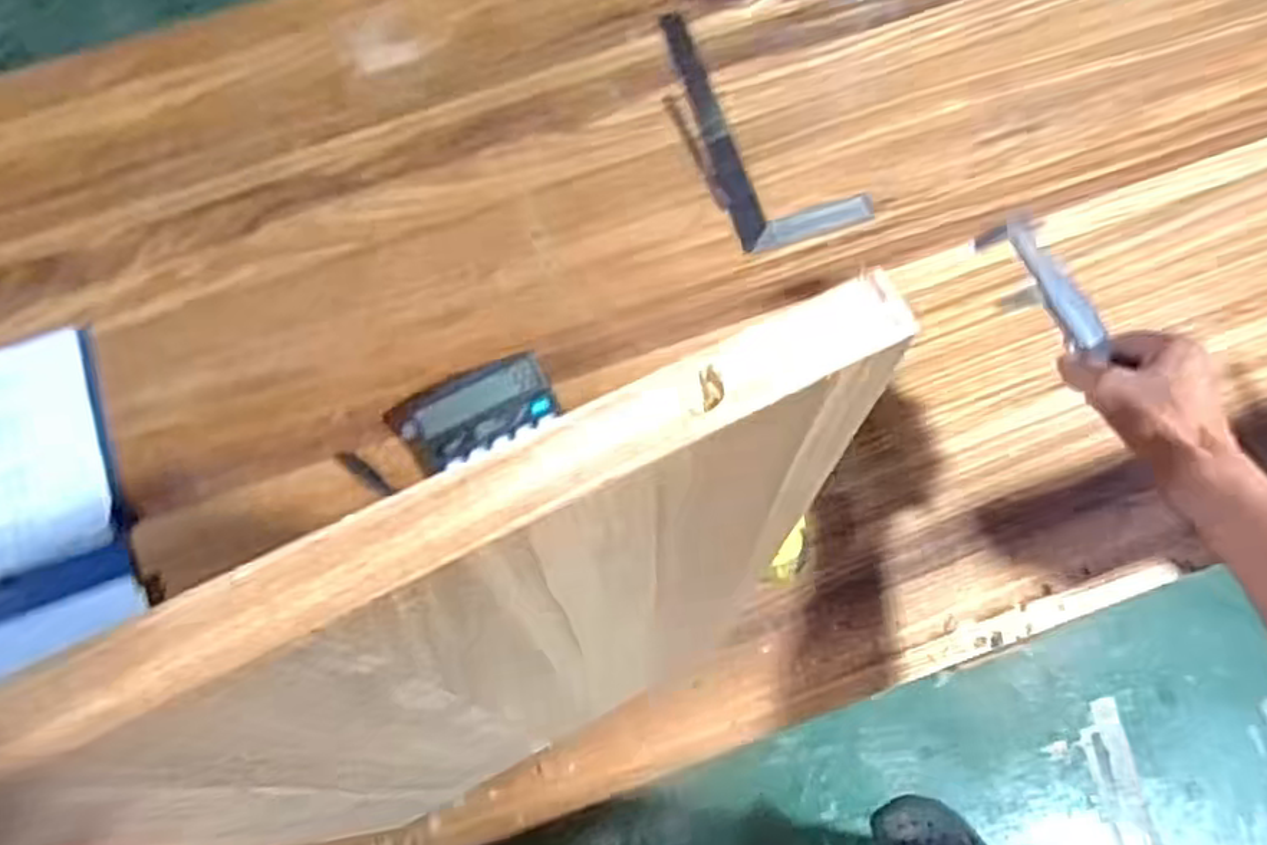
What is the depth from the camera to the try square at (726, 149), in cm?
90.1
